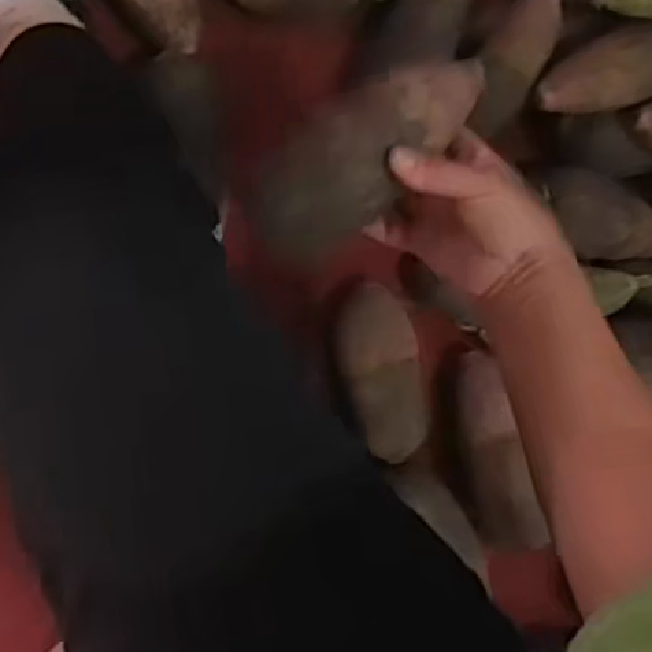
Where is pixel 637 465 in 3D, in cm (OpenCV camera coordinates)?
(13.8, 6.0, 42.3)

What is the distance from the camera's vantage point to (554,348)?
48.4 centimetres

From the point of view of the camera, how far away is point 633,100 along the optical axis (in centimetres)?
71.2

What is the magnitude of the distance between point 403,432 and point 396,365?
0.054 metres

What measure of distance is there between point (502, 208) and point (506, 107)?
244mm

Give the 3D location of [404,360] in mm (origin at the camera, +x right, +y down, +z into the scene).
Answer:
(61, 25, 721)

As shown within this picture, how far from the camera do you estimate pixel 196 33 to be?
668 mm

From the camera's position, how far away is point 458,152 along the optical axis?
0.545 meters

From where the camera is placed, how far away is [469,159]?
0.542 metres

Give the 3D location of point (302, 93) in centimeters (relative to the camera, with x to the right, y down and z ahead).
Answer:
(-2.0, -20.0, 73.3)

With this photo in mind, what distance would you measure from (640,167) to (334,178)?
370 mm

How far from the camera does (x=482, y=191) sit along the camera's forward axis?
19.72 inches

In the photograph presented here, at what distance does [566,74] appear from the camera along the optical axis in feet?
2.335

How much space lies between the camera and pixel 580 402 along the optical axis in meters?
0.453

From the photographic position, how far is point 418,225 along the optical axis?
0.566 meters

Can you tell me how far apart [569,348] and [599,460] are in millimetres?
63

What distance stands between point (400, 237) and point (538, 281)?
0.109 meters
